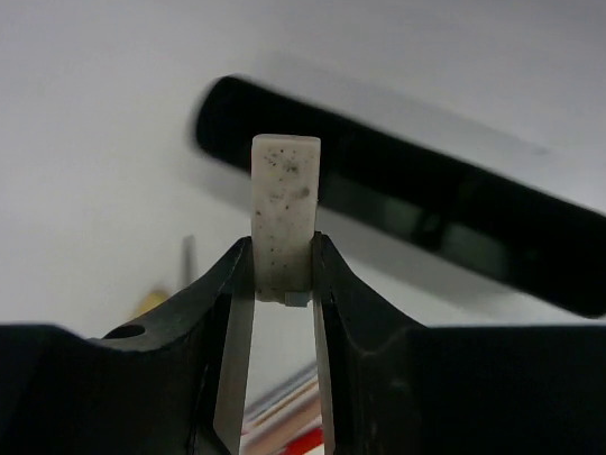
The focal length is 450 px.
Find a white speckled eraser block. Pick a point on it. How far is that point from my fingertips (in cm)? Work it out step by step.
Where the fingertips would meet: pixel (284, 246), depth ≈ 14.9 cm
White speckled eraser block: pixel (286, 162), depth ≈ 13.9 cm
Ahead = object depth - fingertip depth = 13.9 - 14.9 = -1.0 cm
Right of the fingertips ≈ 0.1 cm
Down from the fingertips ≈ -2.7 cm
Distance = sqrt(ahead^2 + right^2 + down^2) = sqrt((-1.0)^2 + 0.1^2 + (-2.7)^2) = 2.9 cm
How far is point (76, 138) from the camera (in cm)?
37.8
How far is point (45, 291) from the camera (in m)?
0.360
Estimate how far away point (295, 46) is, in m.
0.359
